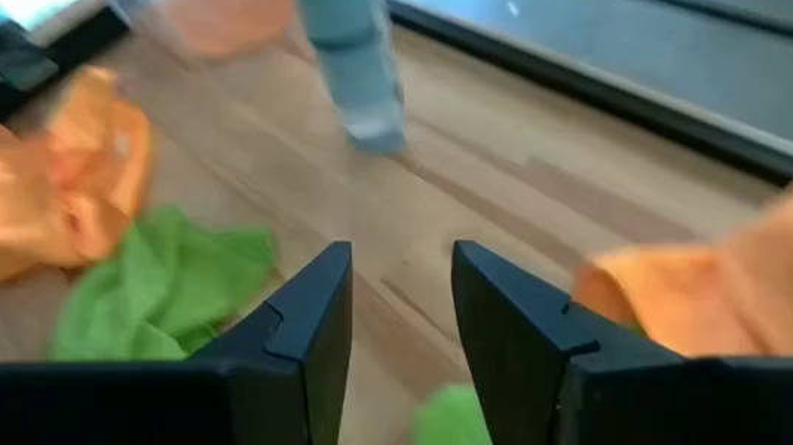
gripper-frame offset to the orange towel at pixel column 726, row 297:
8 inches to the right; 4 inches down; 5 inches forward
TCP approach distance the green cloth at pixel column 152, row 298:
8 inches
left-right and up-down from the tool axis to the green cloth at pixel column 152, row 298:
7 inches to the left; 6 inches down
